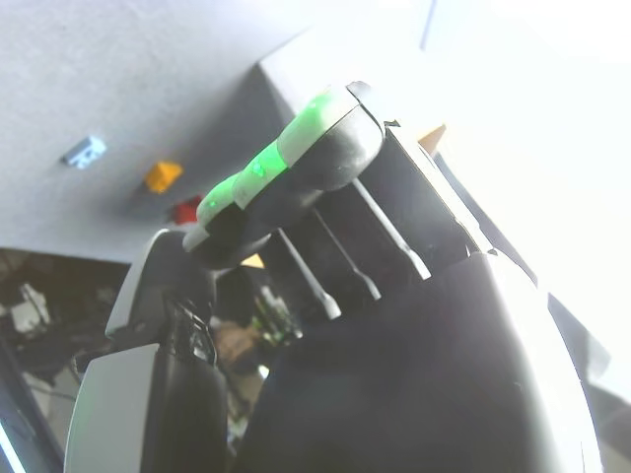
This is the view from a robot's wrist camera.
Pixel <55, 194> has a depth from the camera of 13.3 in.
The camera's distance to pixel <150, 26> comes out to 9.8 in.
Measured point to point, pixel <241, 160> and pixel <55, 194> are 9.0 in apart.
Comparing pixel <97, 166> and pixel <241, 160>, the more distant object is pixel <241, 160>.
The camera's distance to pixel <46, 154> comes out to 11.5 in.
From the lens, pixel <43, 188> is about 12.7 in away.
The real-world distance between pixel <97, 166> and pixel <46, 154> is approximately 2.0 in.
